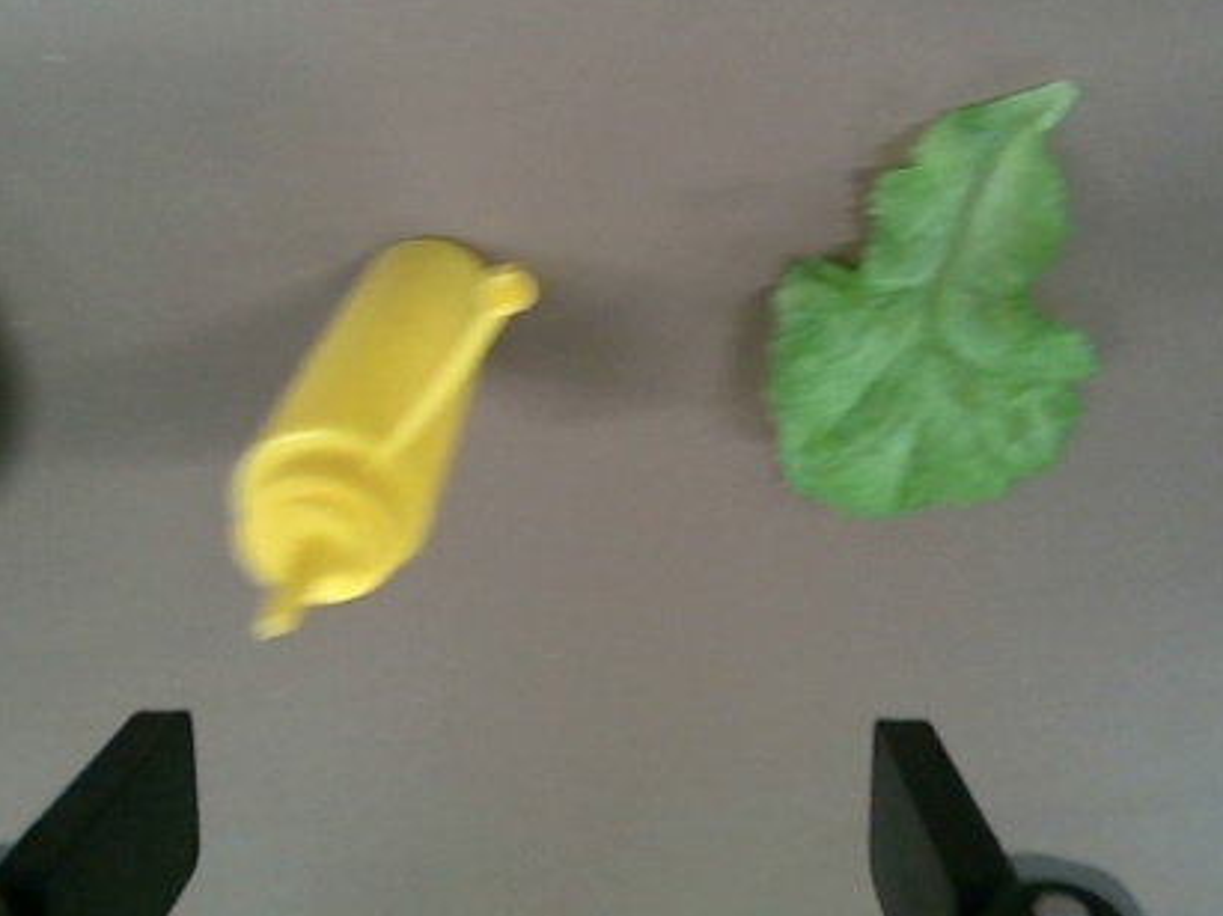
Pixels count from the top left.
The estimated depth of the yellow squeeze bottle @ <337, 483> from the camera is 28 centimetres.
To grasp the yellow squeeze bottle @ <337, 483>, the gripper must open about 5 centimetres.
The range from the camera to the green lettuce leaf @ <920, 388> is 41 centimetres.
